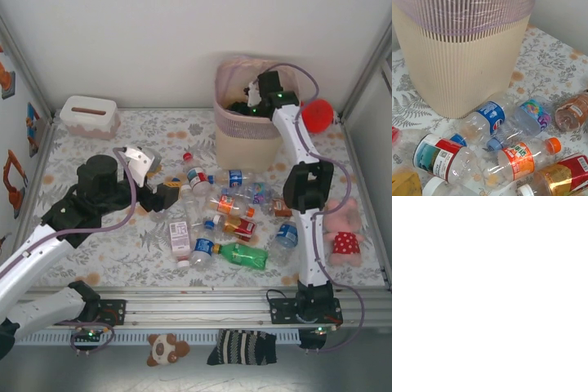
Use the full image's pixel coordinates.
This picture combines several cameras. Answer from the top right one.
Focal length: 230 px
- in-plane offset from the gripper axis to the bin seen at [457, 31]: Left by 3 in, up by 1 in
- L/R of the orange-labelled bottle seen at [522, 161] w.r.t. gripper: Right
- remaining fingertip advance to the orange-labelled bottle seen at [522, 161]: 9 in
- tool tip to the bin seen at [457, 31] along axis: 10 in
